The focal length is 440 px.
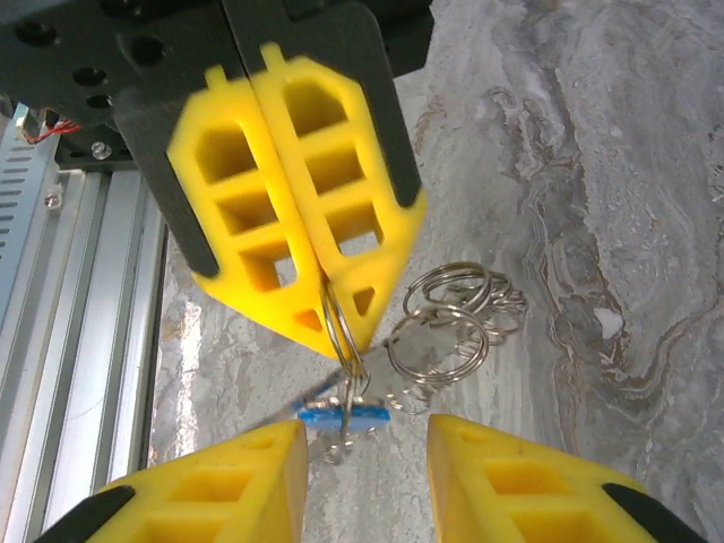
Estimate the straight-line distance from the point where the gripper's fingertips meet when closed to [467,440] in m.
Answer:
0.023

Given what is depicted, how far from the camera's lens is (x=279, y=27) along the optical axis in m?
0.082

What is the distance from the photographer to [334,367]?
0.882 feet

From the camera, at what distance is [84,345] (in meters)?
0.272

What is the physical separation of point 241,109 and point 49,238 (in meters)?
0.297

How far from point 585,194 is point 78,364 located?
0.371m

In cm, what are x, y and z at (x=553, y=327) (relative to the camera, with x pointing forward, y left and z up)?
(28.8, -12.4, -3.6)

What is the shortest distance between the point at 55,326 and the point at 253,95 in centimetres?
26.9

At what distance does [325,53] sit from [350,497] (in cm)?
22.5

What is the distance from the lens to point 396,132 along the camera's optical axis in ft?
0.291

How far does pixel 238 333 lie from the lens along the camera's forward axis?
278 mm

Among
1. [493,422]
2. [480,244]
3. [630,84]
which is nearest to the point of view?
[493,422]

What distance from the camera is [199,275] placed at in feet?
0.300

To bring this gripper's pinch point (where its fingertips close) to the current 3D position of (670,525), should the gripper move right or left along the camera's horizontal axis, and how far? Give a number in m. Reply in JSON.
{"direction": "right", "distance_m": 0.037}

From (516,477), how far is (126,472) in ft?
0.789

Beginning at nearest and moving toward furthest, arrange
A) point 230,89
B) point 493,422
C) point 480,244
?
point 230,89
point 493,422
point 480,244

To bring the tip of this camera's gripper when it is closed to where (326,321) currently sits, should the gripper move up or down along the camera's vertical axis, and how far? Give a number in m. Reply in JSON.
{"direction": "up", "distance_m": 0.025}

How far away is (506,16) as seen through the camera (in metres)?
0.440

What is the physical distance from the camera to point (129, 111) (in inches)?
3.30

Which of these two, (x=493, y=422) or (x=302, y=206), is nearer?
(x=302, y=206)

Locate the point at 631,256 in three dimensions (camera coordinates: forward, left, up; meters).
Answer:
(0.315, -0.193, 0.011)

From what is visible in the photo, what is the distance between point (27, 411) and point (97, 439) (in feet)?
0.152

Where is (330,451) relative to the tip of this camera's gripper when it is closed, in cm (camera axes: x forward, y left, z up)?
(15.4, 1.9, -6.6)

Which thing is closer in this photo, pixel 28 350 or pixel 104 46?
pixel 104 46

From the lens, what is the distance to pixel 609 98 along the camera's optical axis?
1.280 ft

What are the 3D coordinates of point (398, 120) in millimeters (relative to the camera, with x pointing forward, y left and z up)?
(88, -7, 30)
